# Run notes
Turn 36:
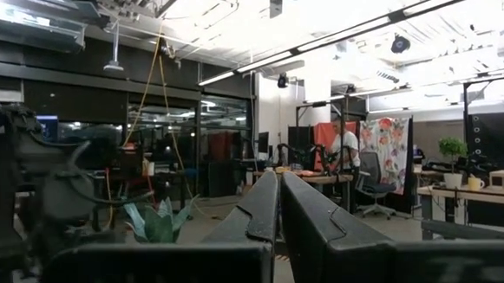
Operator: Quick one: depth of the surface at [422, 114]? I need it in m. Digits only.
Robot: 4.93
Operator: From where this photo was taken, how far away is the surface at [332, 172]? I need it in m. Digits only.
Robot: 3.55
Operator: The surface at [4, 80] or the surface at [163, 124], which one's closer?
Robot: surface at [4, 80]
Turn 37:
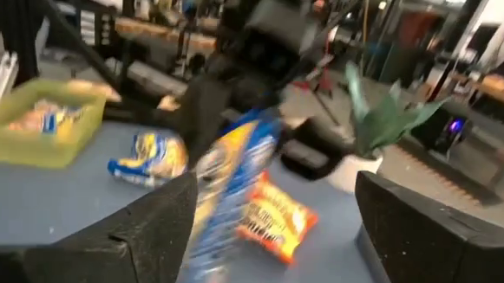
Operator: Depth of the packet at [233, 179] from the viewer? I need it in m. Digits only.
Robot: 0.12
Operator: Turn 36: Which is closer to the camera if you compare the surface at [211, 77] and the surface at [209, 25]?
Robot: surface at [209, 25]
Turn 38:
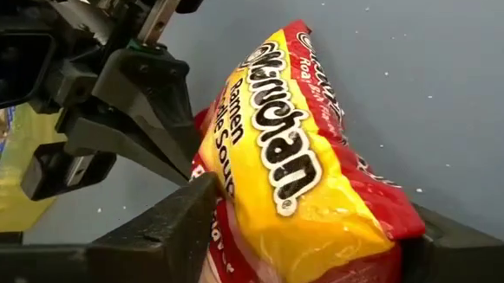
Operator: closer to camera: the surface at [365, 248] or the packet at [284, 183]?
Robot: surface at [365, 248]
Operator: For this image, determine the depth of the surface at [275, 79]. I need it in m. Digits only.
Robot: 0.13
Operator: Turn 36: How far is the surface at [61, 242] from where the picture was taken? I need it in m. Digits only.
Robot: 0.39
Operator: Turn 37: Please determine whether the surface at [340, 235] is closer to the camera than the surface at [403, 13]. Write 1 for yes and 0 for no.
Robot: 1
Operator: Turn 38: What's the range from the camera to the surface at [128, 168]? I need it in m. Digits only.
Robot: 0.26
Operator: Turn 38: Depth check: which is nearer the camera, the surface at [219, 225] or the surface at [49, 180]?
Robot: surface at [219, 225]
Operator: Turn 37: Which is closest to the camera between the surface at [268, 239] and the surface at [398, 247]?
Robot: surface at [398, 247]
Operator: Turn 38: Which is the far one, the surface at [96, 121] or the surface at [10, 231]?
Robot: surface at [10, 231]
